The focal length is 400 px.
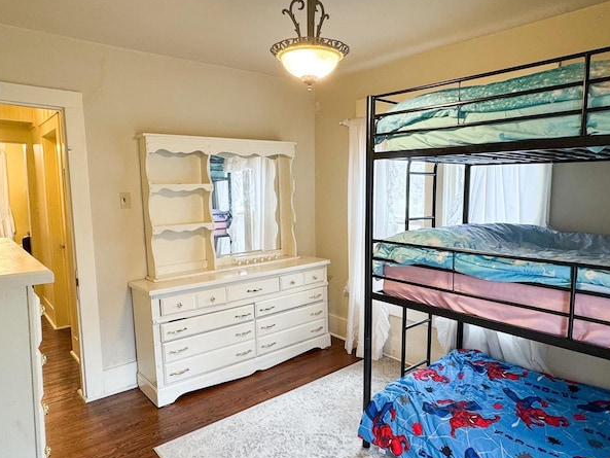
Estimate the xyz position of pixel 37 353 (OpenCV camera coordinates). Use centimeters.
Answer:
(-83, 38, 122)

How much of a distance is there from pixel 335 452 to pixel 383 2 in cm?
258

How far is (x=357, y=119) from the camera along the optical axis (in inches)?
135

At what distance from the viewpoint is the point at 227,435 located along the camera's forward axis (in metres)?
2.46

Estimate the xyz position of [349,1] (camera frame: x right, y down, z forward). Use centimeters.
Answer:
(24, -125, 219)

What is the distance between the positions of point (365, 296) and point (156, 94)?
226 cm

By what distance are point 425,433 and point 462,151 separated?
4.61 feet

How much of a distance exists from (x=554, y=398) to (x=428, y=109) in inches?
68.5

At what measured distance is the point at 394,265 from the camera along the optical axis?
2.18 meters

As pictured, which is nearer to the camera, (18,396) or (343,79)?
(18,396)

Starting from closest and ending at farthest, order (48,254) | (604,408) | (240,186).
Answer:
(604,408) < (240,186) < (48,254)

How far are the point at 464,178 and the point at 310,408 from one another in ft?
6.60

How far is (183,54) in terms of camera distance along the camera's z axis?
10.1 feet

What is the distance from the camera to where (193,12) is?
2.33 meters

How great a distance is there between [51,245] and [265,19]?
353cm

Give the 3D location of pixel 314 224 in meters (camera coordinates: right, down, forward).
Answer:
(0.10, -0.04, 4.22)

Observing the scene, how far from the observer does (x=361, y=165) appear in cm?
347

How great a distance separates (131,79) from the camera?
2.99 metres

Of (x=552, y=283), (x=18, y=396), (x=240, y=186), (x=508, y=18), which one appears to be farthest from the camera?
(x=240, y=186)

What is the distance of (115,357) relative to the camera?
10.00 ft

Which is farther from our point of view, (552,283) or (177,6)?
(177,6)

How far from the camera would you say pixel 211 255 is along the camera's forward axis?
336cm

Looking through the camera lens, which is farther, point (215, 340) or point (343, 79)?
point (343, 79)
